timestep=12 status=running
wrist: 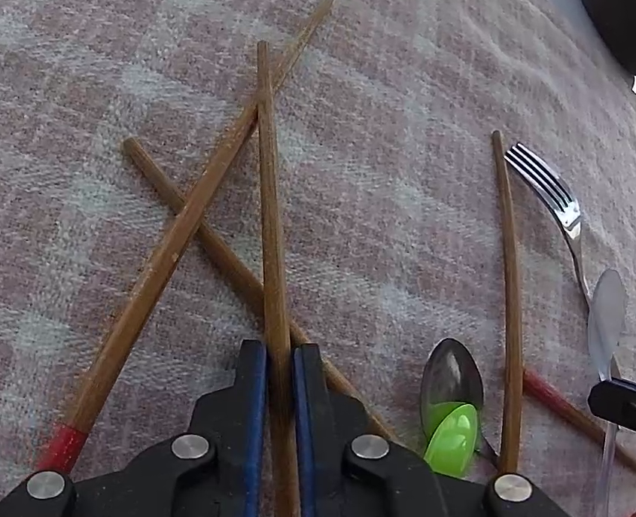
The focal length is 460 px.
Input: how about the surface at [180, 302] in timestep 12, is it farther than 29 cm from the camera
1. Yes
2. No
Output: 2
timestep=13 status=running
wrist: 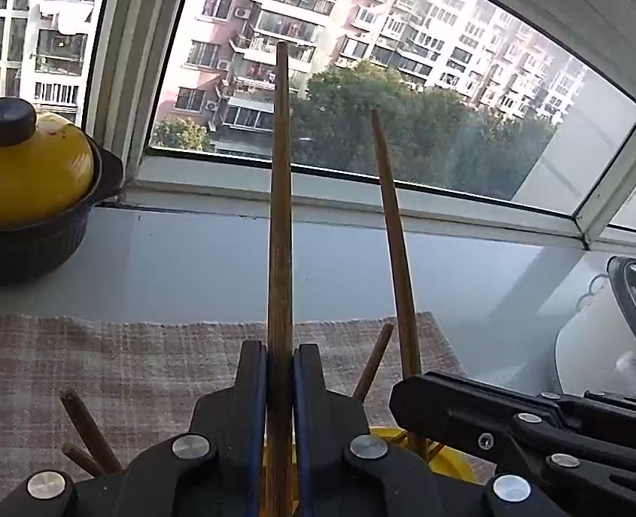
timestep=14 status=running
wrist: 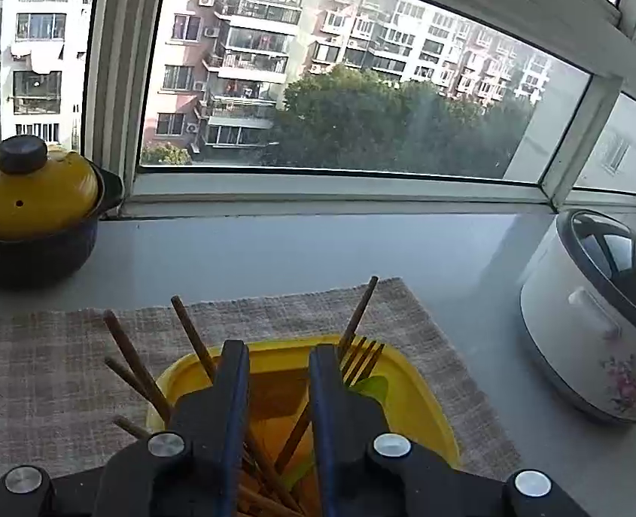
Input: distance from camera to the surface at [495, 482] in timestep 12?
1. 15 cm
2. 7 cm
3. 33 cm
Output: 2
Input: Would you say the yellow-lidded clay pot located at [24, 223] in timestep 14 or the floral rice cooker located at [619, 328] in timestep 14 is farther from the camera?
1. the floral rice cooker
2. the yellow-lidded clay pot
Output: 1
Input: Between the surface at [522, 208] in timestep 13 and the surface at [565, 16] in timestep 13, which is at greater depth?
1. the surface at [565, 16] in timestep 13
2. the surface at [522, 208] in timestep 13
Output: 2
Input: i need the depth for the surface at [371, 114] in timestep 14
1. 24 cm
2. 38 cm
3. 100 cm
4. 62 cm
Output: 4
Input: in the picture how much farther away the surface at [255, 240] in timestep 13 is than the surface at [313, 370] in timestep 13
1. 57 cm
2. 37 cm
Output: 2
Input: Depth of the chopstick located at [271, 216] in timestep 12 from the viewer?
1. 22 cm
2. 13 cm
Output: 2
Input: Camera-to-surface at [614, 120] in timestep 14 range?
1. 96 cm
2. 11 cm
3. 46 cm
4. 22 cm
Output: 1
